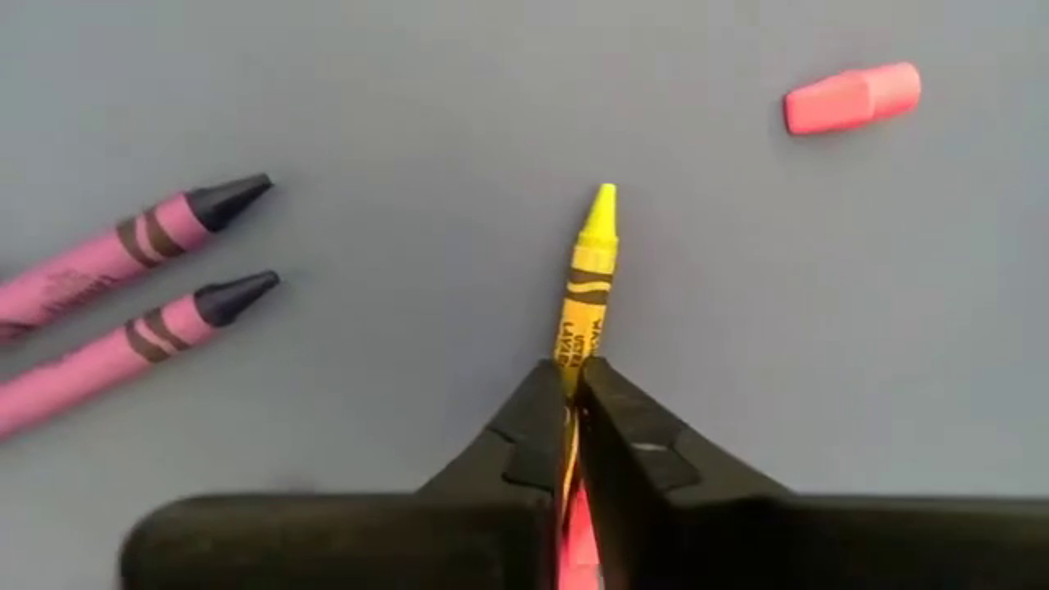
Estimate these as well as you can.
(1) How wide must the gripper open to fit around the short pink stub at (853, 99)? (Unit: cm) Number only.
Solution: 1.2
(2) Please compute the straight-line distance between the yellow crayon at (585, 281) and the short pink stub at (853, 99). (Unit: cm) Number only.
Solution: 6.8
